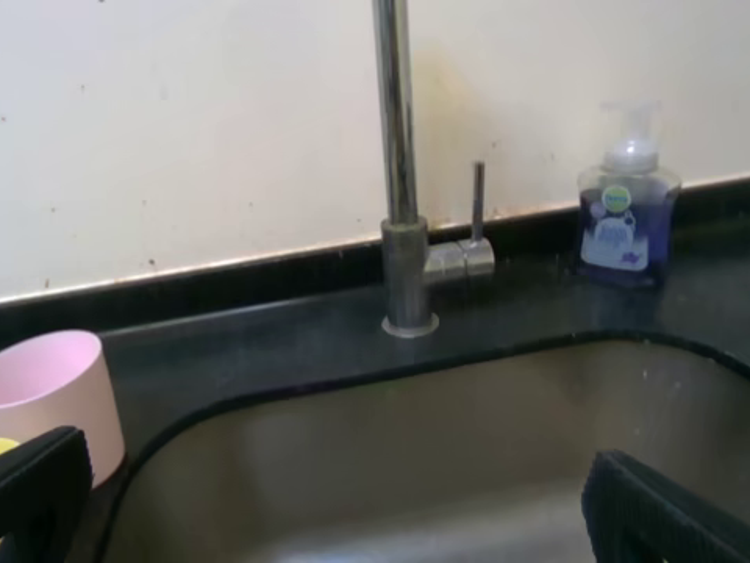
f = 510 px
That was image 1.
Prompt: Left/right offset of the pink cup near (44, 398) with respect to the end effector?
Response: Left: 16.5 centimetres.

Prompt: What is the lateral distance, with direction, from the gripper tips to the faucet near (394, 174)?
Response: Right: 3.9 centimetres.

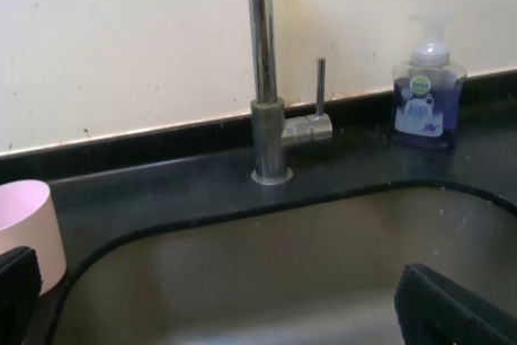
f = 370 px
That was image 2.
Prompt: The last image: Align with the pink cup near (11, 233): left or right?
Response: Left.

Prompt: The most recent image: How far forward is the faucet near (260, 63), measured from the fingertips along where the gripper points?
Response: 31.8 centimetres.

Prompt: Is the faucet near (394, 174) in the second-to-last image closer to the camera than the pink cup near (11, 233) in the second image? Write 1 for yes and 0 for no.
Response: 0

